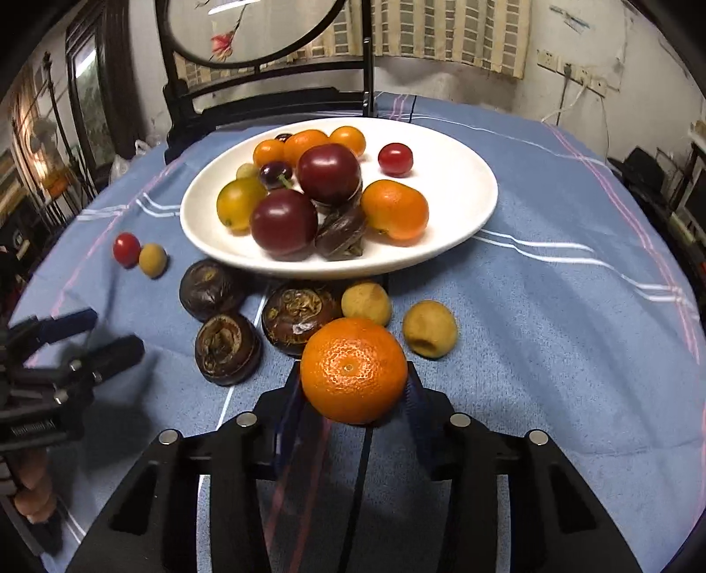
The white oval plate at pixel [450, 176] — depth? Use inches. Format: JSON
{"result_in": 8.3}
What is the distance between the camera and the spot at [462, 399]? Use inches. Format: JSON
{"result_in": 4.5}
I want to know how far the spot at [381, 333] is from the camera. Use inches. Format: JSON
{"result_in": 4.3}
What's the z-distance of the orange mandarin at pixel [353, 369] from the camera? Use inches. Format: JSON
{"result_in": 3.8}
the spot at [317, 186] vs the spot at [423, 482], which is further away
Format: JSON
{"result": "spot at [317, 186]"}
